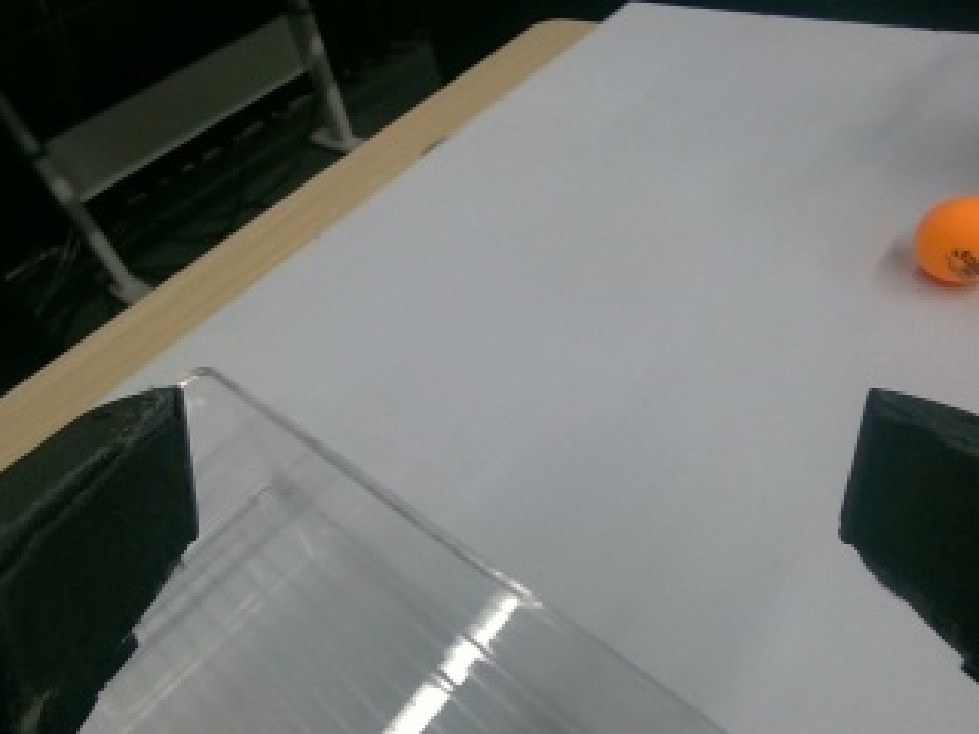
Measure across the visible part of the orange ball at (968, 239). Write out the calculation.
Real span ~ 3.9 cm
Edges: (968, 197), (968, 282)
Span in the image = 282 - 197 = 85 px
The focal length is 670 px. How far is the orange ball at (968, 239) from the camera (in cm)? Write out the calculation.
Depth = focal length * real span / span in the image = 670 * 3.9 / 85 = 30.7 cm
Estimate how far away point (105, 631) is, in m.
0.067
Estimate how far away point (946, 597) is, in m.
0.070
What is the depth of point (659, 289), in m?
0.358
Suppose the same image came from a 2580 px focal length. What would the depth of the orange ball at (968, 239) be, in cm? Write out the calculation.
Depth = focal length * real span / span in the image = 2580 * 3.9 / 85 = 118.4 cm
